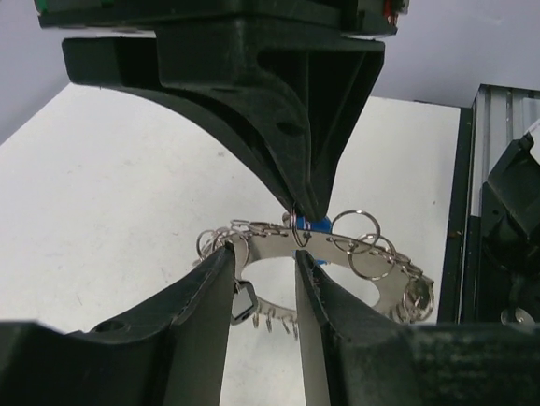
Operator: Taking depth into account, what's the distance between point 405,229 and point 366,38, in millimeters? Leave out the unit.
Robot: 343
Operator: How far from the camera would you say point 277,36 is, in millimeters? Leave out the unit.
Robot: 77
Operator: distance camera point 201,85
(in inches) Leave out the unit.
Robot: 3.1
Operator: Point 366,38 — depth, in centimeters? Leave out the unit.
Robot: 12.4
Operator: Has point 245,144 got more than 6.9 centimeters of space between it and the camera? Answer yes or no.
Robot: Yes
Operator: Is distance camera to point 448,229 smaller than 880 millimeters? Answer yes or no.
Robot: Yes
